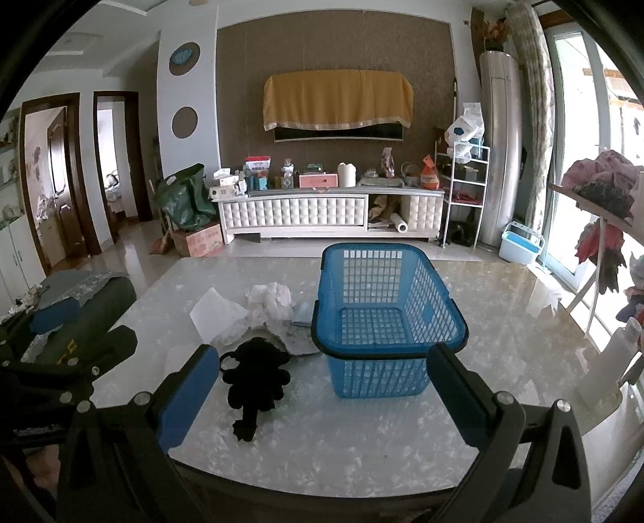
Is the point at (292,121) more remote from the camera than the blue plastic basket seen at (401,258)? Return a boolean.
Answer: true
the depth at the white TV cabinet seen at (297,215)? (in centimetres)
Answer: 167.6
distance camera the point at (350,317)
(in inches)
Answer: 17.5
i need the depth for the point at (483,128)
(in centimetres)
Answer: 117.0
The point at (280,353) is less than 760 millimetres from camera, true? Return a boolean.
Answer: true
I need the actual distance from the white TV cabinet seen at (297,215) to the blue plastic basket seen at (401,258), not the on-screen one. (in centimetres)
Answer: 136.2
